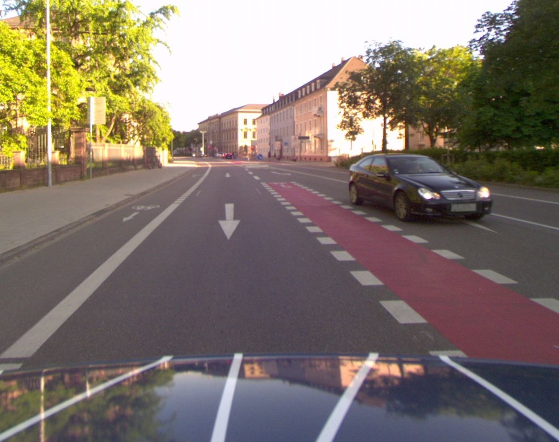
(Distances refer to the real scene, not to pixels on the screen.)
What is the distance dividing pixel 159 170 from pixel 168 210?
22.4 meters

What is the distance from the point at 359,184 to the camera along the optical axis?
1087 cm

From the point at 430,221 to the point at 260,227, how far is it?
3859 millimetres

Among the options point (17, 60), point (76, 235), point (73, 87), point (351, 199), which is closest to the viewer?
point (76, 235)

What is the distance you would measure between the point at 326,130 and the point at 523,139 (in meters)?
35.1

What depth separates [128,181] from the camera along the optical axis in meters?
20.9

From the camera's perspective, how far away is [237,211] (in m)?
11.0

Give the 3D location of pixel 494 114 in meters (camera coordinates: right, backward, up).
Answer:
(14.77, -28.65, 7.50)

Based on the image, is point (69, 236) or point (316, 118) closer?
point (69, 236)

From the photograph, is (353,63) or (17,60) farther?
(353,63)

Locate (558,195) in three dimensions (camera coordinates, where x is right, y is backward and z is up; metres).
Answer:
(10.27, -16.12, 1.08)

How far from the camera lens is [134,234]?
26.7 feet

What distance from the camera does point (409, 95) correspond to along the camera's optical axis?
33975 millimetres

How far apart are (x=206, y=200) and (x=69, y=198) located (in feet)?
15.6

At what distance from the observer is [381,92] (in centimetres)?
2981

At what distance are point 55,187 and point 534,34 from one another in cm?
2147

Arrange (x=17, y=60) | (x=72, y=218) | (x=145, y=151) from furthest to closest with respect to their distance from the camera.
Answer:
(x=145, y=151), (x=17, y=60), (x=72, y=218)

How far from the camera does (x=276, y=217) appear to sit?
32.9 ft

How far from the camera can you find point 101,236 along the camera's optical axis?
314 inches

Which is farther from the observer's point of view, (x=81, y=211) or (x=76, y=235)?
(x=81, y=211)

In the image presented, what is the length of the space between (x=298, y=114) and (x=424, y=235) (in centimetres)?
7016

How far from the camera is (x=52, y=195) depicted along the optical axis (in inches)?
546

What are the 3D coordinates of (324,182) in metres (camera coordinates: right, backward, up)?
(2.09, -20.00, 1.94)
